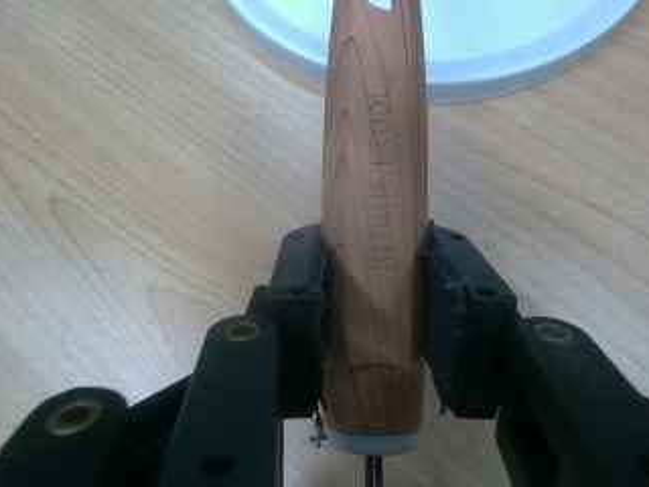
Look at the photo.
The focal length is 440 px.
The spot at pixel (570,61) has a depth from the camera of 18 centimetres.
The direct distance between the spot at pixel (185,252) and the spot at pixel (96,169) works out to 6 centimetres.
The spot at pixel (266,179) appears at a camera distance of 17 centimetres.
